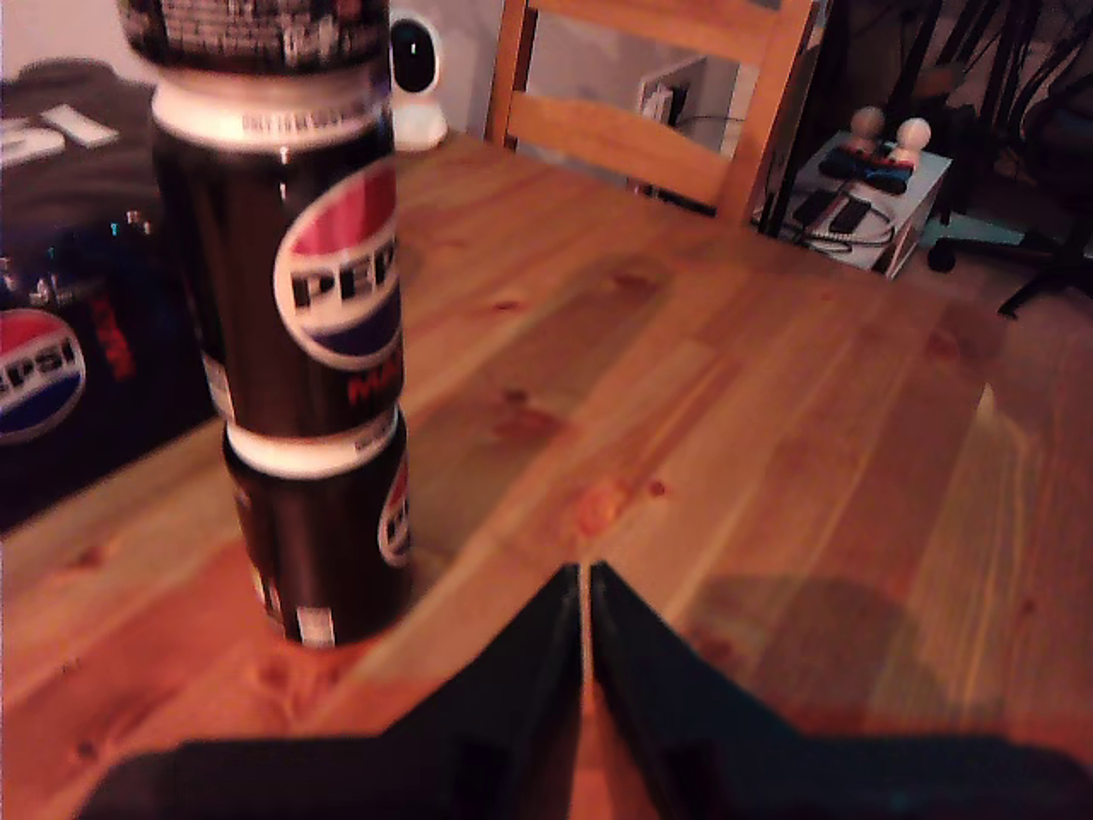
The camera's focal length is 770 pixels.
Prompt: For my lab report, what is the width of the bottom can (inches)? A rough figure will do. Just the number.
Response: 2

